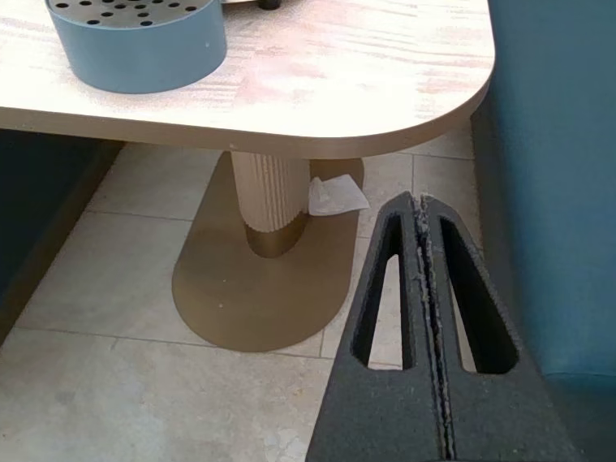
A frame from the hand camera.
Q1. The tiled floor at (155, 396) from the point at (375, 146), distance in centimetres?
A1. 78.6 centimeters

Q2. how far is it the point at (558, 9) to the point at (290, 388)
In centimetres, please.
A2. 96.9 centimeters

Q3. Quick one: the point at (290, 388) nearer the lens than the point at (375, 146)?
A3. no

